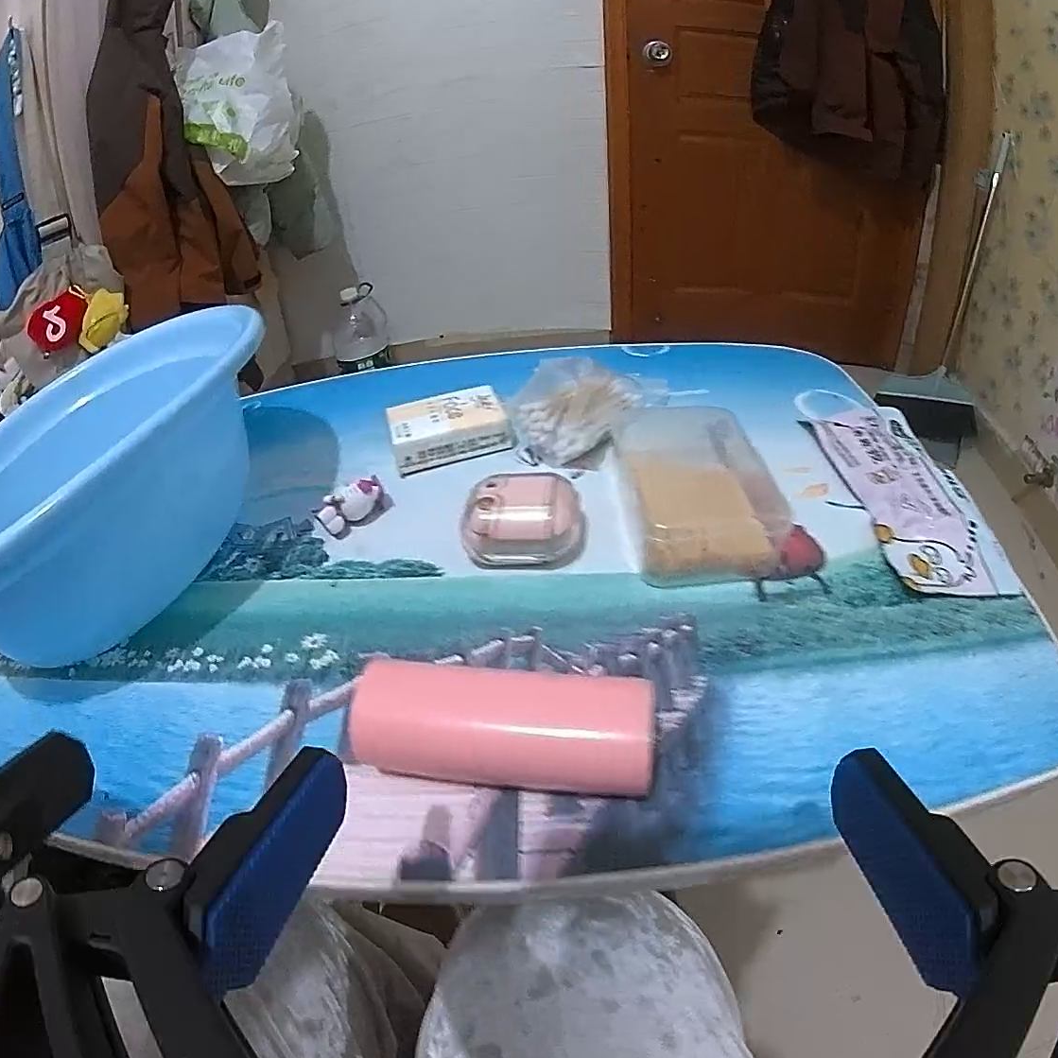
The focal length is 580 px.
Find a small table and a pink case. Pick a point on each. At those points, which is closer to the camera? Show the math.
Small table: at (823, 689), depth ~ 19.0 cm
Pink case: at (523, 521), depth ~ 22.2 cm
Depths: 19.0 < 22.2
Closer: small table
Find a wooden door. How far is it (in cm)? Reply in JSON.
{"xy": [754, 138], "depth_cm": 111.8}
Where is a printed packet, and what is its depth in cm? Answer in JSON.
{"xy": [909, 495], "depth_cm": 25.1}
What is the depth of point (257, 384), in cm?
127.0
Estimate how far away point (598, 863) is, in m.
0.15
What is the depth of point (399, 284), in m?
1.44
